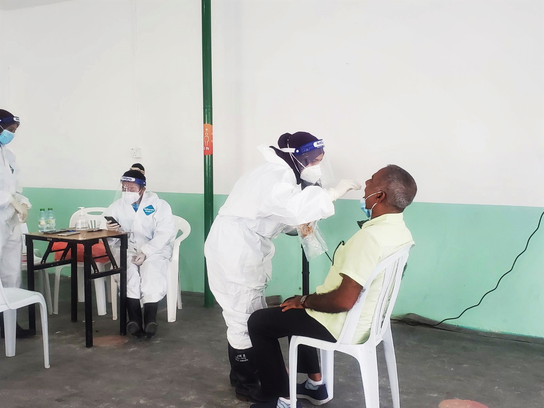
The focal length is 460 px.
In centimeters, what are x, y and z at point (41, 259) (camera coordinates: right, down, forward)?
(-156, 38, 313)

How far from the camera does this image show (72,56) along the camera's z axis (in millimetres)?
4129

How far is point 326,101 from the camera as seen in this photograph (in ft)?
10.5

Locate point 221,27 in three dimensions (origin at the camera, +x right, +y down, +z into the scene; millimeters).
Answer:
(-382, -1337, 3512)

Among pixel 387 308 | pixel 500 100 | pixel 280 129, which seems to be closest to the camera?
pixel 387 308

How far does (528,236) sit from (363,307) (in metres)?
1.62

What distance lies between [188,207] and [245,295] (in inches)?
72.9

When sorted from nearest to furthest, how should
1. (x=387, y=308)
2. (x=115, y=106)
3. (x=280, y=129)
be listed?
(x=387, y=308) → (x=280, y=129) → (x=115, y=106)

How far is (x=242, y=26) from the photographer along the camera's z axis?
3428 mm

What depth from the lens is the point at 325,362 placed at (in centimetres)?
202

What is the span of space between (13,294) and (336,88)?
7.46 feet

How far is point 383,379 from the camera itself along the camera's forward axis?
2264 millimetres

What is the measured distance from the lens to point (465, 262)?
2.89m

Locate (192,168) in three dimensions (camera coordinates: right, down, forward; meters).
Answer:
(-0.64, -0.28, 3.71)

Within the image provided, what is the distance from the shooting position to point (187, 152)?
3713 mm

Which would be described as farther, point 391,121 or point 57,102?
point 57,102

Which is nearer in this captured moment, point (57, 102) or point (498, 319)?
point (498, 319)

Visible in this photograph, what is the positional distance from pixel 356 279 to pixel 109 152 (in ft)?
10.1

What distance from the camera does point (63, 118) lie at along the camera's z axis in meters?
4.22

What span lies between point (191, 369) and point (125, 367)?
34cm

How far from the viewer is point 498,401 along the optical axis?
2039mm

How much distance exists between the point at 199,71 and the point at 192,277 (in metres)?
1.64

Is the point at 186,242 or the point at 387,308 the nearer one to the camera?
the point at 387,308
